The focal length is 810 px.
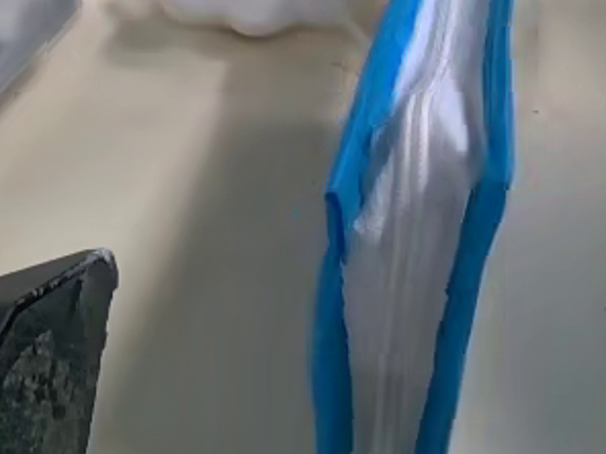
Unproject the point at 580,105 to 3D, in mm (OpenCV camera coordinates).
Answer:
(106, -46, 303)

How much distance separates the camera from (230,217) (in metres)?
0.230

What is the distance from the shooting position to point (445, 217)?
138 mm

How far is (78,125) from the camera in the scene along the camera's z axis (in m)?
0.270

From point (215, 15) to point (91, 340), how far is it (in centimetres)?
24.9

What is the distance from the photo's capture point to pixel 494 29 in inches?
6.81

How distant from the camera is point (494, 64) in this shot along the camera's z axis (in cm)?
16.3

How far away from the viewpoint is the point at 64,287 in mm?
85

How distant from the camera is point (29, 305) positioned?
0.076 m

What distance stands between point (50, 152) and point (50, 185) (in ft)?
0.065

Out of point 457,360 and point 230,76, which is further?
point 230,76

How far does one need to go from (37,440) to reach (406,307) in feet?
0.244

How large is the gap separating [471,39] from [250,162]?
0.329 feet

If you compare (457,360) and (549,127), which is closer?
(457,360)

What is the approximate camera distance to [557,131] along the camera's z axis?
0.284 meters

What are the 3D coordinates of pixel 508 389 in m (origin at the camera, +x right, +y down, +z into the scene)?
(0.046, 0.037, 0.183)

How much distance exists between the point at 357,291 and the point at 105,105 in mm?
175

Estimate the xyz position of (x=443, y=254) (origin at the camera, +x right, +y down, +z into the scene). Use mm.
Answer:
(24, 5, 137)

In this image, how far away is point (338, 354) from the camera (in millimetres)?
136
